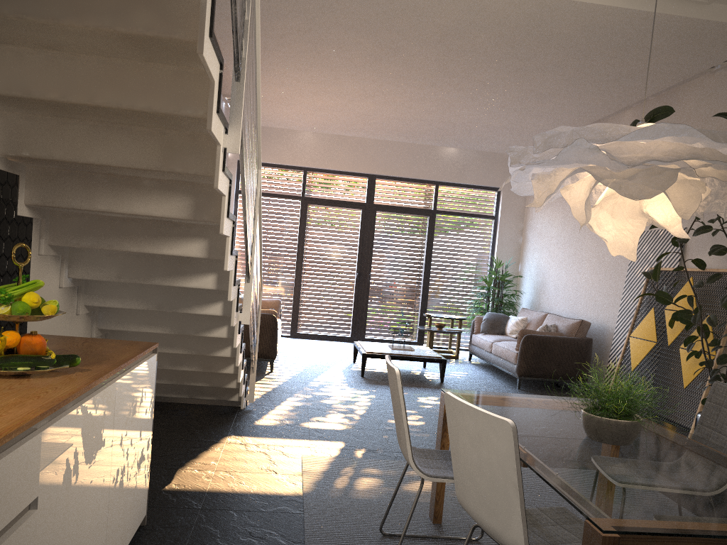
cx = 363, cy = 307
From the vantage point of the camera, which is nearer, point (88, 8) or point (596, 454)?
point (88, 8)

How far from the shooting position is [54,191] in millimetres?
2771

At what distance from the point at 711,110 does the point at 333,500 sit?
5.35 m

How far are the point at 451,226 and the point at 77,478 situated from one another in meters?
9.62

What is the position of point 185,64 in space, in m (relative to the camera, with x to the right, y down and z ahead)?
(-0.62, -0.85, 2.20)

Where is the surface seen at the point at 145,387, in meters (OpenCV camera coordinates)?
(-0.96, 0.36, 2.77)

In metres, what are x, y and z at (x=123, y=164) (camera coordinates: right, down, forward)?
(-0.96, -0.57, 2.51)

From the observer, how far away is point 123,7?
192 centimetres

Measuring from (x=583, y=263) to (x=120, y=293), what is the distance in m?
6.63

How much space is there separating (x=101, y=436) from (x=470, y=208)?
9565 millimetres

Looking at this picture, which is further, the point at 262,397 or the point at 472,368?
the point at 472,368

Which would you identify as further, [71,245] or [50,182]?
[71,245]

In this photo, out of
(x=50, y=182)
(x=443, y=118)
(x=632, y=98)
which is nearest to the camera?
(x=50, y=182)

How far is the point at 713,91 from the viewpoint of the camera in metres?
6.13

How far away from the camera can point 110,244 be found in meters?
3.09

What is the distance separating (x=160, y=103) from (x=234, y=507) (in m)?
2.10

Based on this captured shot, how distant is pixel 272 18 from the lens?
5493 millimetres

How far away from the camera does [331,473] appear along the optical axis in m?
3.99

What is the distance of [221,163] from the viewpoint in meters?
2.55

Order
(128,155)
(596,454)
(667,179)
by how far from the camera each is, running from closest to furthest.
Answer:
(667,179)
(596,454)
(128,155)

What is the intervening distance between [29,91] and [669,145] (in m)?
2.24

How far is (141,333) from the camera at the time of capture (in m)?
4.29

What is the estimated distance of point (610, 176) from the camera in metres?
2.23
